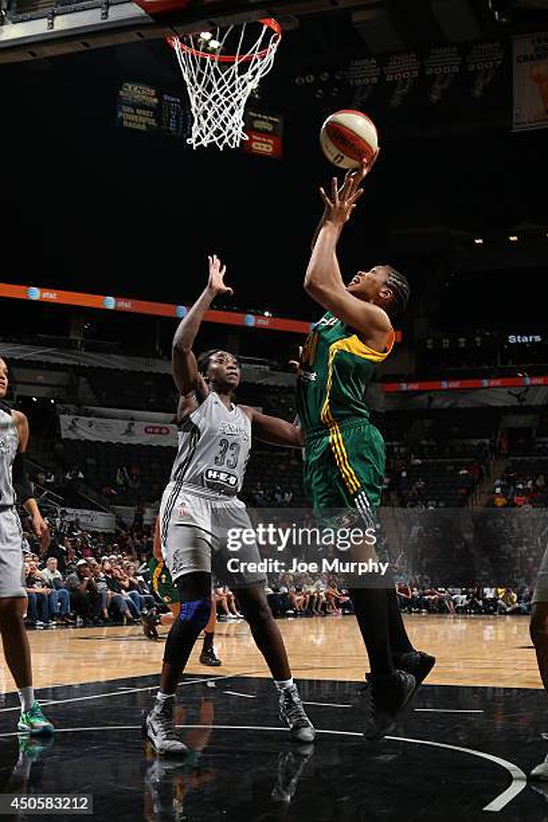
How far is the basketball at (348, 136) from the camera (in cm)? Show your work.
Endpoints: (348, 110), (348, 170)
Actual span ≈ 28.4 cm
Span in pixels = 170 - 110 = 60 px
Focal length ≈ 930 px
Depth = focal length · actual span / span in pixels = 930 · 28.4 / 60 = 440.2 cm
